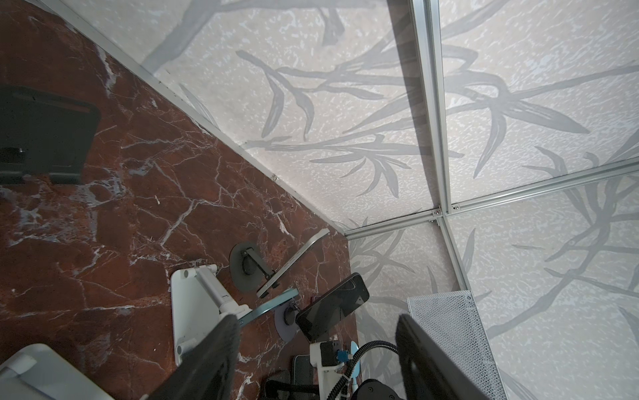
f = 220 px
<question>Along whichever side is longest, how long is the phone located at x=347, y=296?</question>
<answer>A ruler laid along the phone located at x=347, y=296 would read about 146 mm.</answer>
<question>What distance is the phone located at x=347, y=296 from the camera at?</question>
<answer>The phone located at x=347, y=296 appears at a camera distance of 438 mm.</answer>
